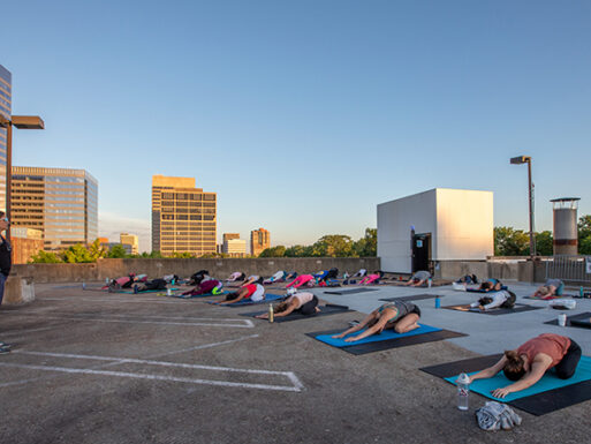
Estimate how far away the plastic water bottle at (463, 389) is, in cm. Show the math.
Endpoints: (463, 372), (463, 411)
Physical span ≈ 37.5 cm
Span in pixels = 411 - 372 = 39 px
Focal length ≈ 350 px
Depth = focal length * physical span / span in pixels = 350 * 37.5 / 39 = 336.5 cm
